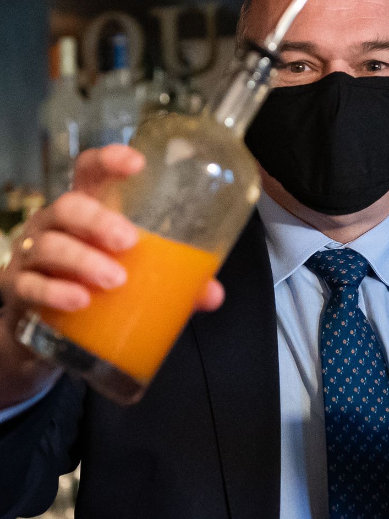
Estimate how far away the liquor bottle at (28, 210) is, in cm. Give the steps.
Opposite edges: (44, 194), (8, 239)
True span ≈ 15.4 cm
Span in pixels = √((44 - 8)² + (239 - 194)²) = 58 px
Focal length ≈ 970 px
Depth = focal length × true span / span in pixels = 970 × 15.4 / 58 = 257.6 cm
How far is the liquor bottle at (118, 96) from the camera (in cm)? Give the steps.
Opposite edges: (113, 35), (116, 143)
True span ≈ 28.4 cm
Span in pixels = √((116 - 113)² + (143 - 35)²) = 108 px
Depth = focal length × true span / span in pixels = 970 × 28.4 / 108 = 255.1 cm
